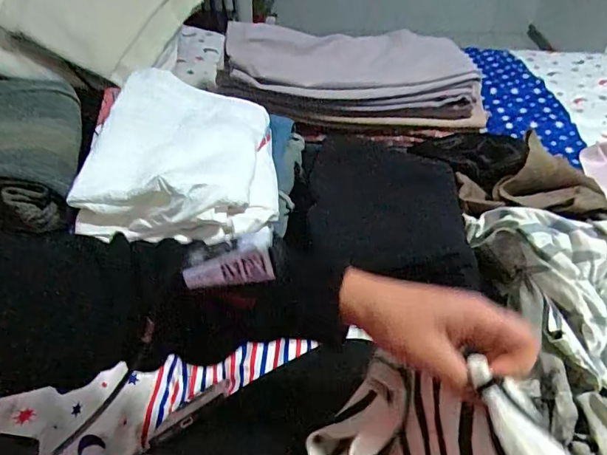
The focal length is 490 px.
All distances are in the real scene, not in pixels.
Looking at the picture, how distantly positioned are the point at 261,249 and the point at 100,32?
0.772 m

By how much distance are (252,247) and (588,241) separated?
18.33 inches

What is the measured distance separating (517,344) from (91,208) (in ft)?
1.517

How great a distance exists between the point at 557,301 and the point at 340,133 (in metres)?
0.492

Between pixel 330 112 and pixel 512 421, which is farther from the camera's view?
pixel 330 112

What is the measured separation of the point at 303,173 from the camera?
2.806 ft

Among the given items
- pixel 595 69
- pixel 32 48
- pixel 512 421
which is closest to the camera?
pixel 512 421

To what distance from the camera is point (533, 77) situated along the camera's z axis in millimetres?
1220

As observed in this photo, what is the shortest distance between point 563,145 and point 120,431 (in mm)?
966

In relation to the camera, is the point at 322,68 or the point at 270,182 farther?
the point at 322,68

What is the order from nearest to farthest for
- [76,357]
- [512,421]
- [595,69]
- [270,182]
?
[512,421], [76,357], [270,182], [595,69]

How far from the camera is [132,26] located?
2.910ft

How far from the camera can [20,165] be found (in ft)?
1.922

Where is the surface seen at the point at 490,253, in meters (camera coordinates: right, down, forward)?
(0.256, 0.036, 0.671)

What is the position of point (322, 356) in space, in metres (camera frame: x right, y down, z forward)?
(0.019, 0.133, 0.506)

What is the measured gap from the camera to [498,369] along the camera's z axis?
1.016 ft

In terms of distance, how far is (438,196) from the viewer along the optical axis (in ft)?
2.840

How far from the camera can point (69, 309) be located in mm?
380

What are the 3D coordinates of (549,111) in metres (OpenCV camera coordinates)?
(0.543, -0.256, 1.084)

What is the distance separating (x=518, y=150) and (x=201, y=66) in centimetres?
67.8

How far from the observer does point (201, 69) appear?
3.545 feet

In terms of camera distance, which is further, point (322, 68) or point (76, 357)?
point (322, 68)

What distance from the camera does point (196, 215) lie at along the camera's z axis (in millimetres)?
562
